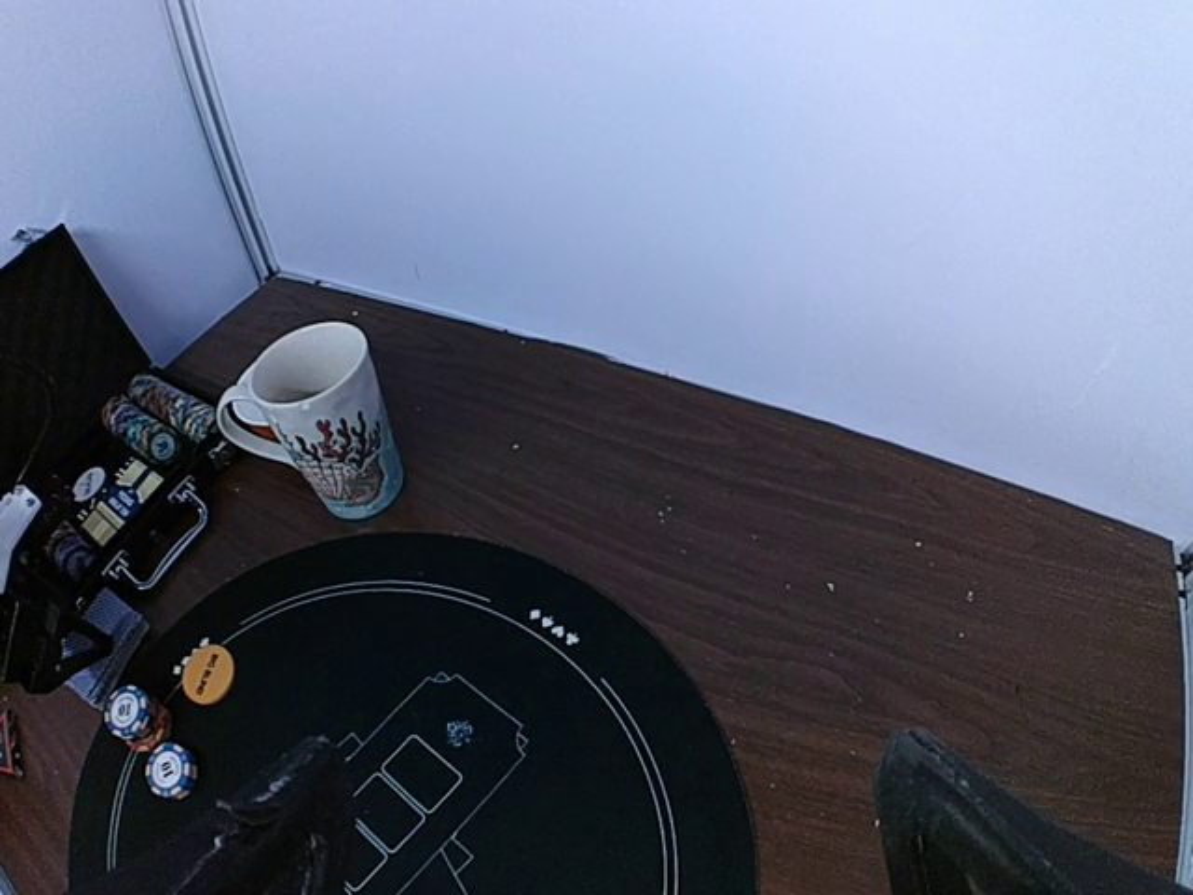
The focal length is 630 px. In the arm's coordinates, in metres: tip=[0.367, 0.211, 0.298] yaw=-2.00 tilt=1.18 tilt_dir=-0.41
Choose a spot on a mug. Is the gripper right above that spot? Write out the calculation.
Mug: pixel (308, 409)
Where the gripper would land: (634, 890)
Gap right in the picture ~ -0.205 m
Gap up in the picture ~ 0.263 m
Picture right, in the arm's axes = (cos(yaw), sin(yaw)) = (cos(-2.00), sin(-2.00)) = (-0.416, -0.909)
Picture up, in the arm's axes = (-sin(yaw), cos(yaw)) = (0.909, -0.416)
Move = gap right * picture right + gap up * picture up = -0.205 * (-0.416, -0.909) + 0.263 * (0.909, -0.416) = (0.324, 0.077) m
New position = tip + move = (0.367, 0.211) + (0.324, 0.077) = (0.691, 0.288) m
Length of the move = sqrt(0.324**2 + 0.077**2) = 0.333 m
Lined up (within 0.02 m)? 0.333 >= 0.02, so no
